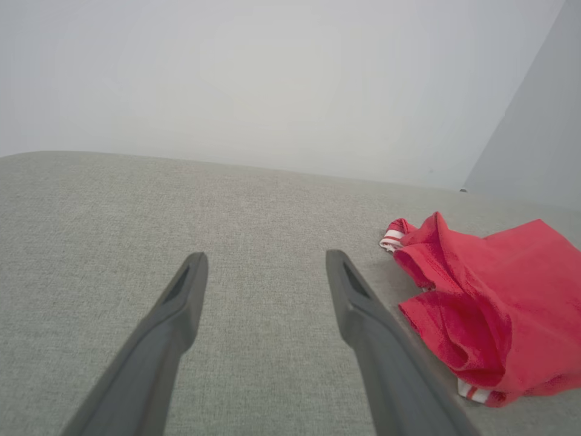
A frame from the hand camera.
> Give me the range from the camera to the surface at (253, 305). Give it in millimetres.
~231mm
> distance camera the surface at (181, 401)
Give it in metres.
~0.173m
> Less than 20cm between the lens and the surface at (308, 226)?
no
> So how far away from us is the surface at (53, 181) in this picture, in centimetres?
~33.2cm
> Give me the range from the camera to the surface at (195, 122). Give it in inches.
~22.9in
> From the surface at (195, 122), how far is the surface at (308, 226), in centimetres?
~39.3cm
